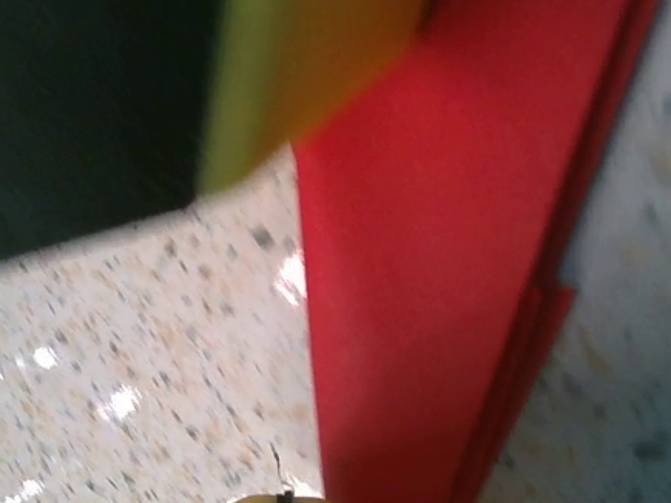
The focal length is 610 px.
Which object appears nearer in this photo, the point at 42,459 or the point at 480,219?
the point at 480,219

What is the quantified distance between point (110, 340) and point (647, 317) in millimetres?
104

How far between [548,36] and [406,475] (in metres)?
0.061

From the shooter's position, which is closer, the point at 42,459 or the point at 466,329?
the point at 466,329

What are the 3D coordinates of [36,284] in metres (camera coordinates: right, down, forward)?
(-0.074, 0.008, 0.143)

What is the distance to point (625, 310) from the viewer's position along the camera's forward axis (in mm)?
74

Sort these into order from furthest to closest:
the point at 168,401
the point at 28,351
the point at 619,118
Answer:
1. the point at 28,351
2. the point at 168,401
3. the point at 619,118

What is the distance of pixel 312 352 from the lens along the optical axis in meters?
0.096

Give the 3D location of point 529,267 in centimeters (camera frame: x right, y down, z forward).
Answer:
(2.4, 0.2, 7.6)

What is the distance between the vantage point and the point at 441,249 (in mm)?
82

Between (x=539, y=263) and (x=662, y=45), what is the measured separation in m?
0.026

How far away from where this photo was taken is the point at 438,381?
0.277 feet

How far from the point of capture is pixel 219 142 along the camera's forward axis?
0.054m

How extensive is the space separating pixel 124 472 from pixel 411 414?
0.274ft

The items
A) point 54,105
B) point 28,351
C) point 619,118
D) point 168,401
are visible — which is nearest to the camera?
point 54,105

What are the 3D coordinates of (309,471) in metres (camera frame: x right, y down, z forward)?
(-0.005, 0.039, 0.105)

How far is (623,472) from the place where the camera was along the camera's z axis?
0.077m

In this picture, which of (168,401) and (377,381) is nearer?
(377,381)

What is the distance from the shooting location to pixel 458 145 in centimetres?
7.8

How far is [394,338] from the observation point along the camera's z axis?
0.087 metres

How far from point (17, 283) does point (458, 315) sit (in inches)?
4.65

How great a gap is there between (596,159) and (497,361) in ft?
0.089

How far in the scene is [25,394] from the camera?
0.510 feet
